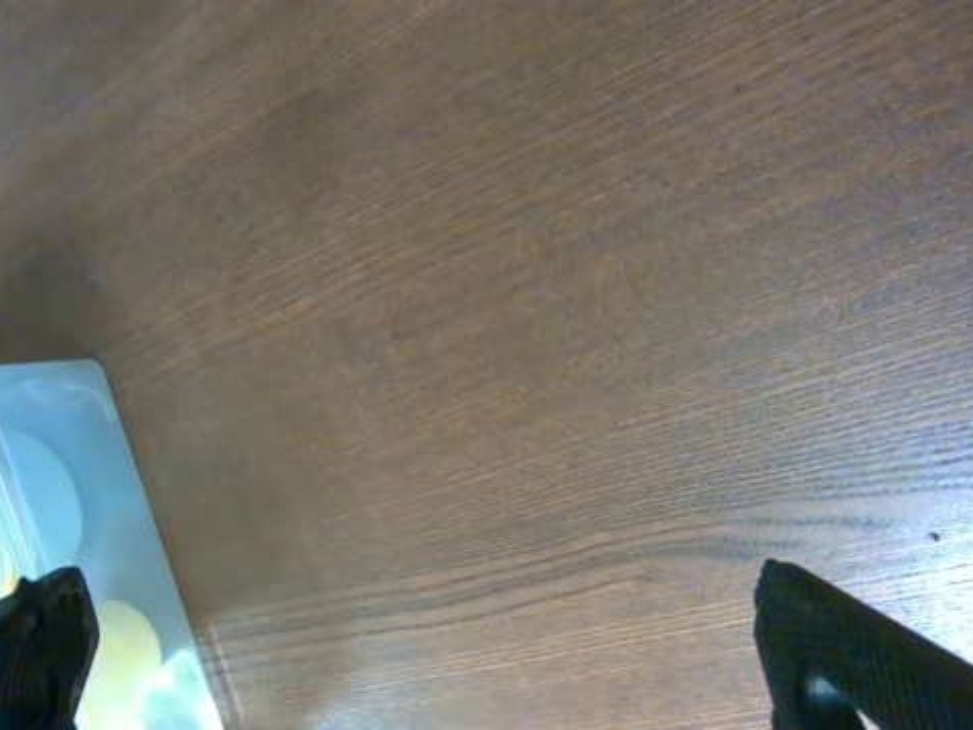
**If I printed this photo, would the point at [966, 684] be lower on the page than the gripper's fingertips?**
Yes.

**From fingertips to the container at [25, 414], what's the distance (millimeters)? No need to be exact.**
Something like 300 mm.

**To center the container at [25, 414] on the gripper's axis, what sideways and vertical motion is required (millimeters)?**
It's 193 mm left and 88 mm down.

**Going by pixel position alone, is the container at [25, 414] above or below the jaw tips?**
The container at [25, 414] appears above the jaw tips in the 2D image.

